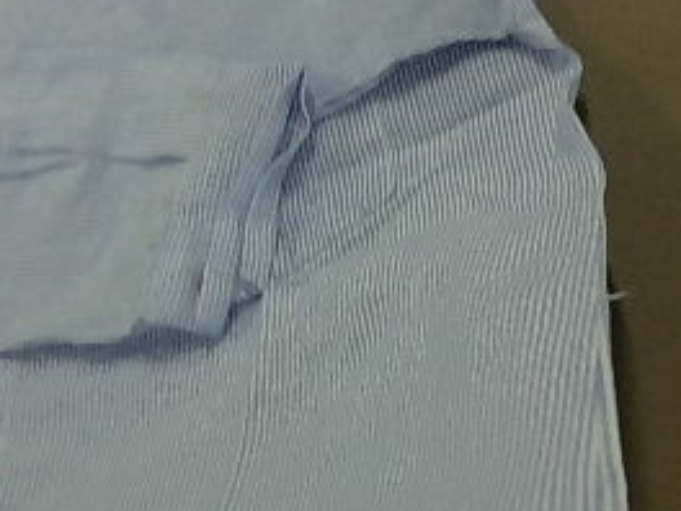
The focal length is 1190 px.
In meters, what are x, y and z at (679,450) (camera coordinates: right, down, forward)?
(0.117, 0.068, 0.406)

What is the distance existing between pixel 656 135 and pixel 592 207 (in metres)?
0.045

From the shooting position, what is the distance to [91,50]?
0.539 meters

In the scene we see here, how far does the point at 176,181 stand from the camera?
0.476 metres

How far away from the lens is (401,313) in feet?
1.373

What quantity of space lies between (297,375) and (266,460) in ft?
0.101

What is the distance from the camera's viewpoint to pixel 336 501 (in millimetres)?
398

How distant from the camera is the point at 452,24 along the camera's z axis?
47.0 cm

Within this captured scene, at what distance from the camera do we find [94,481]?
0.444 meters

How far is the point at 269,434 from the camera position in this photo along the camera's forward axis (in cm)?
42.2

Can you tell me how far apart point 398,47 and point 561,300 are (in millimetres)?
143

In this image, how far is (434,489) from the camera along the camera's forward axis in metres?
0.380

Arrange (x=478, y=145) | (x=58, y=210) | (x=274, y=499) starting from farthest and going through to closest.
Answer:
(x=58, y=210) > (x=478, y=145) > (x=274, y=499)

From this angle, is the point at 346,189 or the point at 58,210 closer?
the point at 346,189

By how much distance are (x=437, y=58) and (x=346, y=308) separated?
4.40 inches

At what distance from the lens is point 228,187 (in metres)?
0.463

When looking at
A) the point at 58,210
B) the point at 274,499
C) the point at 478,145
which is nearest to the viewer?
the point at 274,499

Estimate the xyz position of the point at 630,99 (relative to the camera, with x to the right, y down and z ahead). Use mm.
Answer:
(110, -60, 445)

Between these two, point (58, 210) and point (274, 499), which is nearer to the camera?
point (274, 499)

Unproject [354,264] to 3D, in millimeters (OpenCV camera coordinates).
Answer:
(5, 3, 435)

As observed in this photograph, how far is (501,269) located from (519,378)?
44mm

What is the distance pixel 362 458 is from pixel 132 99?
20.8cm

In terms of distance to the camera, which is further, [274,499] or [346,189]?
[346,189]
